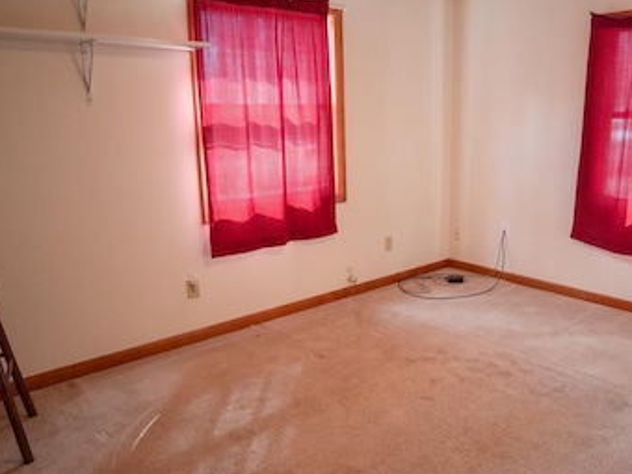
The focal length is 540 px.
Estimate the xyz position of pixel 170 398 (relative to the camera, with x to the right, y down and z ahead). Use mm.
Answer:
(-725, 829, 2912)

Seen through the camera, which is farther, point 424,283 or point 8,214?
point 424,283

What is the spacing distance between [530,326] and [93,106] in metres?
2.95

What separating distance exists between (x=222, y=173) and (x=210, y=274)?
0.65 m

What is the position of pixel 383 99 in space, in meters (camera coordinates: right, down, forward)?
(0.55, -1.08, 4.23)

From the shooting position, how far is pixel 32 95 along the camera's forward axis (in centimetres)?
291

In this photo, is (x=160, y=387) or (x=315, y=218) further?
(x=315, y=218)

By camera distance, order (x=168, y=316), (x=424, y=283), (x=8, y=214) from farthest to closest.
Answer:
(x=424, y=283) → (x=168, y=316) → (x=8, y=214)

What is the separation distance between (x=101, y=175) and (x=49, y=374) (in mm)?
1094

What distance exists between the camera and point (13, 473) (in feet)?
7.85

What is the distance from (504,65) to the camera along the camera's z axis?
4.25 metres

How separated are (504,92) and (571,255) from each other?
1.43 metres

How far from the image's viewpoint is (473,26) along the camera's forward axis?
4436 millimetres

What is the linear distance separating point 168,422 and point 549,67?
3516mm

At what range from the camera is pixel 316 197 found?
3.90m

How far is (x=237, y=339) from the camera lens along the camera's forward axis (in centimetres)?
362

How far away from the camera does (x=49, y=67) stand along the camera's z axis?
2.94 m

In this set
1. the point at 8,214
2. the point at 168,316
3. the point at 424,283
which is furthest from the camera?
the point at 424,283

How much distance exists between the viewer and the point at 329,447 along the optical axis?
7.82 feet

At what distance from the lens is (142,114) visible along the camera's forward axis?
323cm

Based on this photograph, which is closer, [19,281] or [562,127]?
[19,281]

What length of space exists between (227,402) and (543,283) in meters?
2.72

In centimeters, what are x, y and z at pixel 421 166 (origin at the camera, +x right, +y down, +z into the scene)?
(92, -61, 462)
